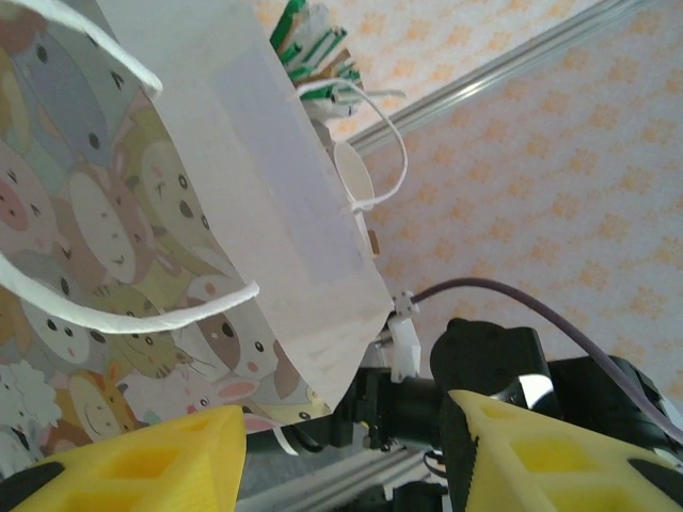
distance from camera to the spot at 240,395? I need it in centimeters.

Its depth is about 18 centimeters.

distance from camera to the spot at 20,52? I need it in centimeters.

Its depth is about 16 centimeters.

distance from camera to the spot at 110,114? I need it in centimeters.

Its depth is about 15 centimeters.

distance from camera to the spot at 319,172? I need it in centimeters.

Its depth is about 25 centimeters.

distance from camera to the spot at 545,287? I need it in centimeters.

Its depth is about 79 centimeters.

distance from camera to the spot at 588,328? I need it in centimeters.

Its depth is about 74 centimeters.

